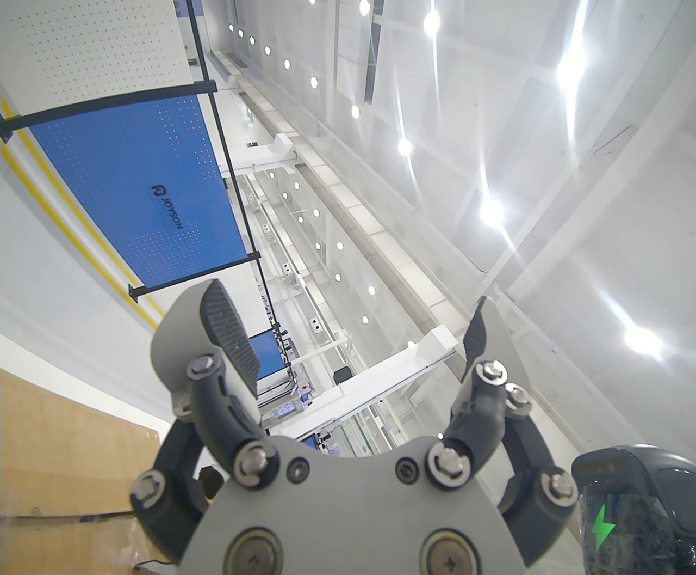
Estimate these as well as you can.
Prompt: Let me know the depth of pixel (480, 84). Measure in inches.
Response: 173.5 in

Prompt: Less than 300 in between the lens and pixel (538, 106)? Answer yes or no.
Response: yes

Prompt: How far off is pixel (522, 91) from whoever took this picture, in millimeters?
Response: 3913 mm

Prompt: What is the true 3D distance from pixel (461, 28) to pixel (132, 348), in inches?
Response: 255.6 in

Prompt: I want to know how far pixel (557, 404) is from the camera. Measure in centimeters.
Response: 563.7 cm

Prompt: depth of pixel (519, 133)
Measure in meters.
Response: 4.264 m

